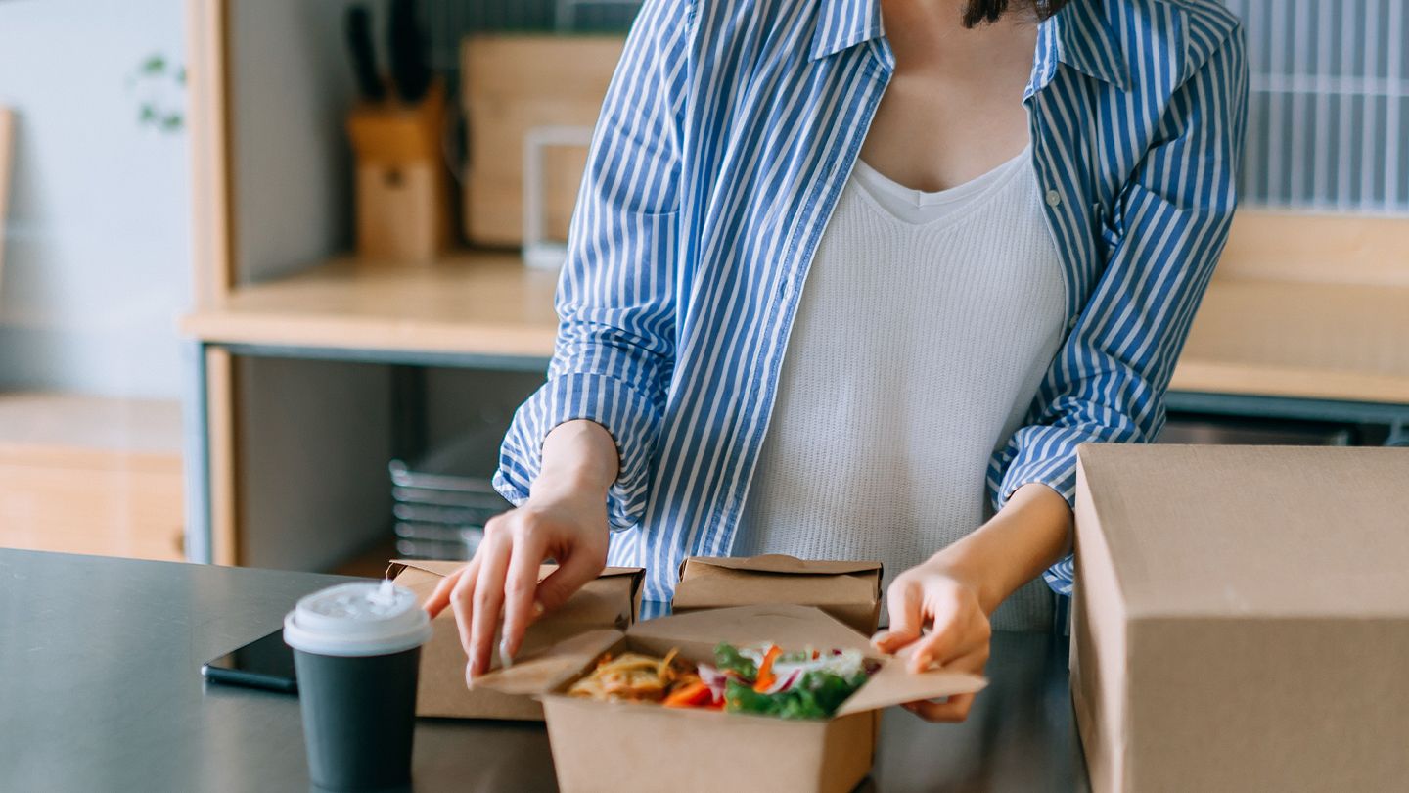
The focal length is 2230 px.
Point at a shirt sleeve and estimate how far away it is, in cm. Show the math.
Location: (1137, 291)
Opposite edges: (1049, 583), (1239, 28)
Size in pixels = sqrt((1239 - 1049)^2 + (583 - 28)^2) = 587 px
Actual size ≈ 46.5 cm
Distance = focal length * actual size / size in pixels = 2230 * 46.5 / 587 = 176.7 cm
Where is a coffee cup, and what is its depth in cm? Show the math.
Location: (358, 681)
Opposite edges: (357, 583), (359, 789)
Size in pixels = sqrt((359 - 357)^2 + (789 - 583)^2) = 206 px
Actual size ≈ 12.1 cm
Distance = focal length * actual size / size in pixels = 2230 * 12.1 / 206 = 131.0 cm
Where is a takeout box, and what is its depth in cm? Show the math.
Location: (707, 731)
Opposite edges: (476, 684), (982, 684)
Size in pixels = 982 - 476 = 506 px
Actual size ≈ 29.4 cm
Distance = focal length * actual size / size in pixels = 2230 * 29.4 / 506 = 129.6 cm
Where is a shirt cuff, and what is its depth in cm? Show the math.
Location: (593, 408)
Opposite edges: (506, 435), (654, 443)
Size in pixels = sqrt((654 - 506)^2 + (443 - 435)^2) = 148 px
Actual size ≈ 11.4 cm
Distance = focal length * actual size / size in pixels = 2230 * 11.4 / 148 = 171.8 cm
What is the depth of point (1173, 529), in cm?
134.3
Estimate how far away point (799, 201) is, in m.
1.767
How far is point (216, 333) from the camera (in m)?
2.750
